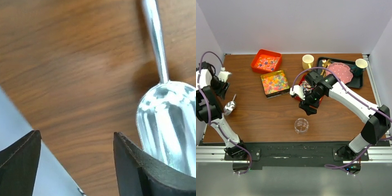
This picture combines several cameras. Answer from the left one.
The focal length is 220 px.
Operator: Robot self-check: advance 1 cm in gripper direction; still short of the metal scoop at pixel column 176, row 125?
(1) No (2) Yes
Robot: 2
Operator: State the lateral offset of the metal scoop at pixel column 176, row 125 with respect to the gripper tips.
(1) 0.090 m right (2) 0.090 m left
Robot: 1
